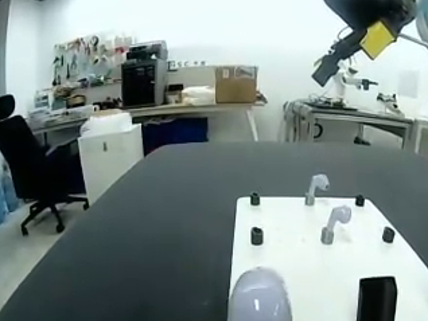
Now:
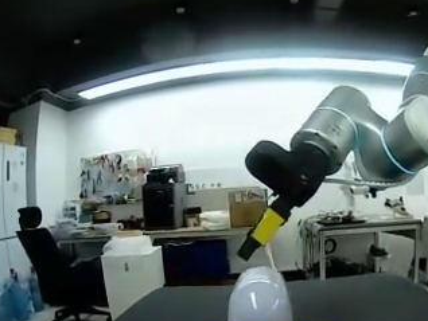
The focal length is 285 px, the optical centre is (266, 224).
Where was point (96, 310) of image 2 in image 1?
[72, 198]
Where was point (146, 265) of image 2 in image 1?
[125, 142]
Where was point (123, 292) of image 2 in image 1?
[100, 173]
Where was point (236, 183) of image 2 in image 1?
[222, 61]
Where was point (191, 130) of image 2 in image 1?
[176, 8]
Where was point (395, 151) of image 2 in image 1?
out of view
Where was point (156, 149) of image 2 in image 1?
[136, 30]
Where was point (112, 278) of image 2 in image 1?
[89, 162]
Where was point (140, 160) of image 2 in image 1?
[119, 39]
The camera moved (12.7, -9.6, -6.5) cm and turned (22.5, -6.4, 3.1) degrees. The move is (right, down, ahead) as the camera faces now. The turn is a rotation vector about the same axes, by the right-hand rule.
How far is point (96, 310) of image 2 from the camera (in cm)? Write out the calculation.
Match in image 1: (72, 198)
Lens distortion: too large to triangulate
Estimated depth ≈ 215.8 cm
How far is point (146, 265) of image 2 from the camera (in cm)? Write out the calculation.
Match in image 1: (125, 142)
Lens distortion: too large to triangulate
Estimated depth ≈ 210.4 cm
